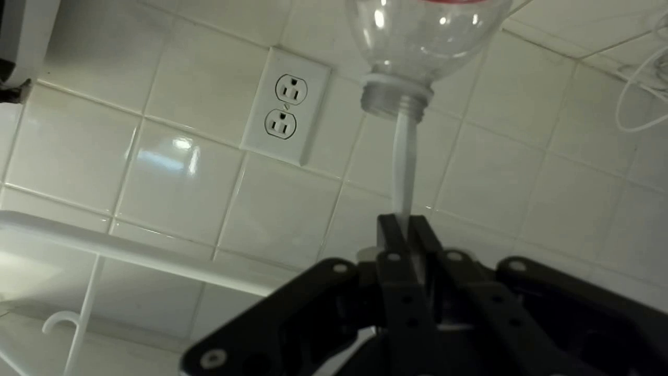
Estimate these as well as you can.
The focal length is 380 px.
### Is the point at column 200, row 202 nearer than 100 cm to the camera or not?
Yep

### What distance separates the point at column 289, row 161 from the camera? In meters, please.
0.418 m

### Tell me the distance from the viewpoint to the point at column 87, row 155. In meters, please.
0.397 m

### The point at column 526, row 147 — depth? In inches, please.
17.8 in

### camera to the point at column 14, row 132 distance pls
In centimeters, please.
38.7 cm

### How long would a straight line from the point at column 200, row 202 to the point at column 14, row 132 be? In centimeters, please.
19.4 cm

